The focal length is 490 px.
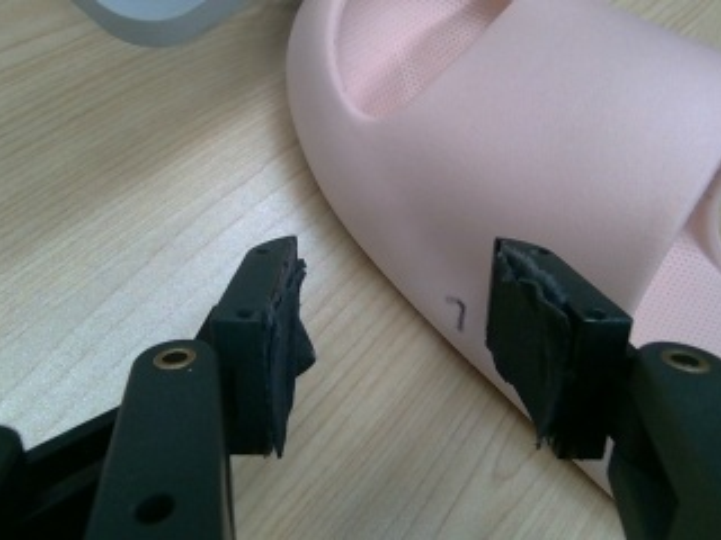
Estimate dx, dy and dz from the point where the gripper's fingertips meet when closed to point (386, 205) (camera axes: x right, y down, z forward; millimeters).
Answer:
(1, -21, 35)

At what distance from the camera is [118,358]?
0.14m

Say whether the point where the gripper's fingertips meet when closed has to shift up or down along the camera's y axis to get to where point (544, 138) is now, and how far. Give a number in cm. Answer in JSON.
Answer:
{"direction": "up", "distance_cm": 3.6}

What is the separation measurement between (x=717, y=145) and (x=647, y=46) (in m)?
0.04

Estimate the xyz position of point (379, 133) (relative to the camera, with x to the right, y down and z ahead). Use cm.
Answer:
(0.5, -3.9, 14.2)

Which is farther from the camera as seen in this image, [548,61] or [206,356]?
[548,61]

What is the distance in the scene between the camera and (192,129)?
0.549ft

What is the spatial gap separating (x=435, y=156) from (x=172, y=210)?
85 mm

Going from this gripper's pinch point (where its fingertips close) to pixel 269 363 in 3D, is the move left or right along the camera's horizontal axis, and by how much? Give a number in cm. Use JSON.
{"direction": "left", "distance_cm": 2.1}

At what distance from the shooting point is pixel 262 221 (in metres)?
0.16

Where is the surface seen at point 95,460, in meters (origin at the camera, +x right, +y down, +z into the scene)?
(-0.037, 0.027, 0.067)

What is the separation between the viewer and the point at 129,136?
0.16m

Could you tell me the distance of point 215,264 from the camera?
15.4 centimetres

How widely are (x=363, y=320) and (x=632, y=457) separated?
98mm

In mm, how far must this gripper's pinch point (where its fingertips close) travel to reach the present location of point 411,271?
41

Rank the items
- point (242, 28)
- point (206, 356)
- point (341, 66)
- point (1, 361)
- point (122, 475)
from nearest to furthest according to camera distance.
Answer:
point (122, 475) → point (206, 356) → point (1, 361) → point (341, 66) → point (242, 28)

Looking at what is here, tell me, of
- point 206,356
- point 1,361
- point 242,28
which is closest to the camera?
point 206,356

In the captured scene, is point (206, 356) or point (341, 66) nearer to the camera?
point (206, 356)

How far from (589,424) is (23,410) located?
137mm

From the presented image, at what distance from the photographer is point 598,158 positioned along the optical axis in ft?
0.40

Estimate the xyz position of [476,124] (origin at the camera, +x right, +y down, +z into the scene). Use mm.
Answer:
(31, -39, 133)

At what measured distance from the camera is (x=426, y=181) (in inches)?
5.43

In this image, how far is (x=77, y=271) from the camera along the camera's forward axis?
0.14m

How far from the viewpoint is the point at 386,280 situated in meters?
0.17

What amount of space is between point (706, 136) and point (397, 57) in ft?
0.31

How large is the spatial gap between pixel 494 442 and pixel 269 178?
11.6 centimetres
